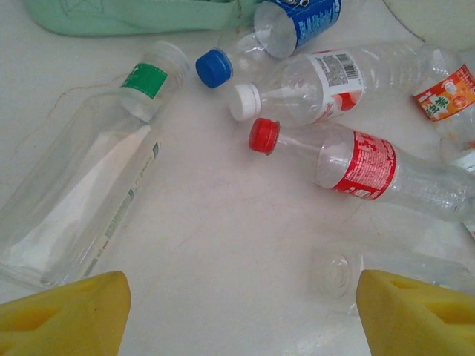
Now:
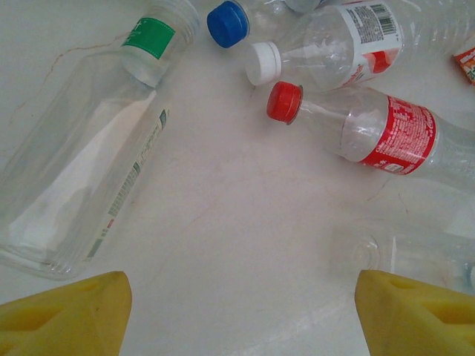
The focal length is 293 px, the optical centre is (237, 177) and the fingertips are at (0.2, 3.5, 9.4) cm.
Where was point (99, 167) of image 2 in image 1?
[98, 193]
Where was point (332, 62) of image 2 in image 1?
[305, 102]
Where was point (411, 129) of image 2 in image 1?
[374, 159]
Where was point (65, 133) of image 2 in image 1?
[68, 163]
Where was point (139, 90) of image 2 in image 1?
[134, 125]
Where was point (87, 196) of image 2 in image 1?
[86, 219]
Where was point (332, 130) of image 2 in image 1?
[306, 161]
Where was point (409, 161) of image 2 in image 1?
[375, 187]
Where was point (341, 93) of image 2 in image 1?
[314, 128]
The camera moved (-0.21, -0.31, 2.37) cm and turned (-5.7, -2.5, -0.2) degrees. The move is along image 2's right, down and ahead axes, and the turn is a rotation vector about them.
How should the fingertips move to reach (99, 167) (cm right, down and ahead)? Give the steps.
Same point in image 1: (98, 193)
Lens distortion: small
With the camera's turn undone = (98, 193) rotated by (5.7, 2.5, 0.2) degrees = (113, 163)
Disparity in x = 113 - 99 = 14 px
Pixels from centre = 113 - 237 = -124 px
Depth = (focal length * move right - pixels from centre * move ahead) / disparity = (293 * (-0.21) - (-124) * 2.37) / 14 = (-61.53 - (-293.88)) / 14 = 232.35 / 14 = 16.6 cm
Right of the camera = (x - centre x) * depth / focal length = (99 - 237) * 16.6 / 293 = -7.8 cm
Down from the camera = (y - centre y) * depth / focal length = (167 - 177) * 16.6 / 293 = -0.6 cm
From the fingertips = (right, down, depth) - fingertips = (-7.8, -0.6, 16.6) - (0.2, 3.5, 9.4) = (-8.0, -4.1, 7.2) cm
Between the fingers? no
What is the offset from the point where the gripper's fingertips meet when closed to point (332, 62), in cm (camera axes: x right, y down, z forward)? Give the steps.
Same point in image 1: (305, 102)
Lens distortion: small
With the camera's turn undone = (305, 102) rotated by (5.7, 2.5, 0.2) degrees = (321, 69)
Disparity in x = 321 - 332 = -11 px
Pixels from centre = 321 - 237 = 84 px
Depth = (focal length * move right - pixels from centre * move ahead) / disparity = (293 * (-0.21) - 84 * 2.37) / (-11) = (-61.53 - 199.08) / (-11) = -260.61 / (-11) = 23.7 cm
Right of the camera = (x - centre x) * depth / focal length = (332 - 237) * 23.7 / 293 = 7.7 cm
Down from the camera = (y - centre y) * depth / focal length = (62 - 177) * 23.7 / 293 = -9.3 cm
From the fingertips = (right, down, depth) - fingertips = (7.7, -9.3, 23.7) - (0.2, 3.5, 9.4) = (7.5, -12.8, 14.3) cm
Between the fingers? no
